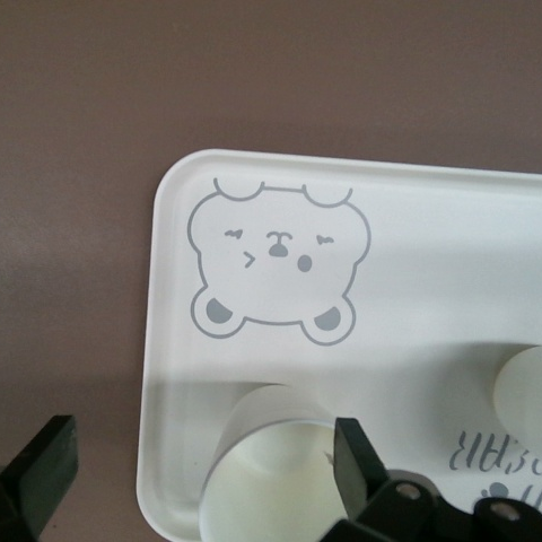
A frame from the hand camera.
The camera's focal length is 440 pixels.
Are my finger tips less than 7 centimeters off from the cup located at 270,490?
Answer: No
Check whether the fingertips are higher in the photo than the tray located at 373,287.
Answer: No
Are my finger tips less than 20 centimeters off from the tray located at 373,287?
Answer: Yes
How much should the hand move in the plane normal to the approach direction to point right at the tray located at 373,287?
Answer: Right 9.0 centimeters; up 4.8 centimeters
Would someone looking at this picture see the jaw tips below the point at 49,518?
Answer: No
